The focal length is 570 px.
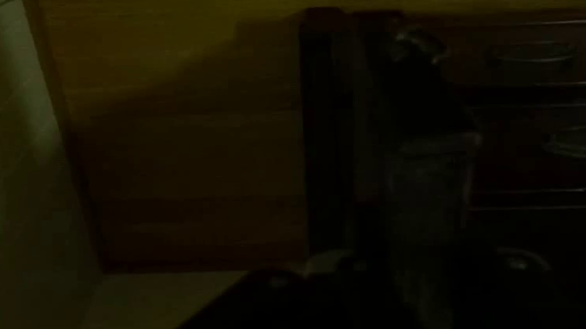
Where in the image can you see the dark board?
[429, 187]

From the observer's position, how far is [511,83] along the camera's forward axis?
0.578 metres

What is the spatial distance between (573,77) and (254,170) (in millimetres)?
589

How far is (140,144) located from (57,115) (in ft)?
0.465

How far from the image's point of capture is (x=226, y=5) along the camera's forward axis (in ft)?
2.902

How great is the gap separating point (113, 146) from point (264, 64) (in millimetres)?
312

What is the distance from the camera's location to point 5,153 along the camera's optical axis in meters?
0.813

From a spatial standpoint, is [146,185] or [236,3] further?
[146,185]

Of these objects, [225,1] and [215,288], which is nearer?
[225,1]

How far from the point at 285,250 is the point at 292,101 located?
1.065 feet

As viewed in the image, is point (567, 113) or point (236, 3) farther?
point (236, 3)

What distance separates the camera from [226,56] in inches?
36.57

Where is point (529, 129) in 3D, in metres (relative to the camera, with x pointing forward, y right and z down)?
(0.520, 0.216, -0.032)

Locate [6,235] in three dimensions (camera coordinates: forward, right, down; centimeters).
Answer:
(81.2, -39.9, 9.9)

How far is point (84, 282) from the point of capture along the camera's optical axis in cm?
107.3

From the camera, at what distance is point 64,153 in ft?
3.288

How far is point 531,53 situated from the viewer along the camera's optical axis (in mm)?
637

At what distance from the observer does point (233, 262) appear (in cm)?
115.8
